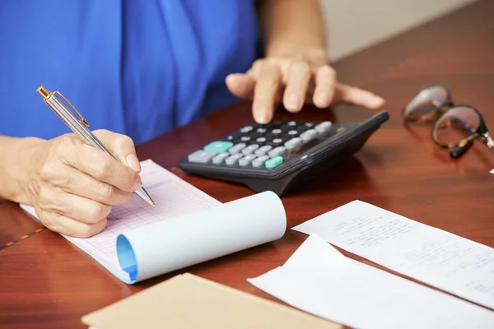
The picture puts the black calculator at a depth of 34.5 inches.
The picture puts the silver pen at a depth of 31.6 inches.
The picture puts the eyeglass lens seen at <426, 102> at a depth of 40.5 inches.
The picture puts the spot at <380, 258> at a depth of 29.3 inches.
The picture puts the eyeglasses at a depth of 38.9 inches.
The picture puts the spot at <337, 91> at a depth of 41.8 inches.
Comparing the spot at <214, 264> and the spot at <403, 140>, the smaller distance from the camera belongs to the spot at <214, 264>.
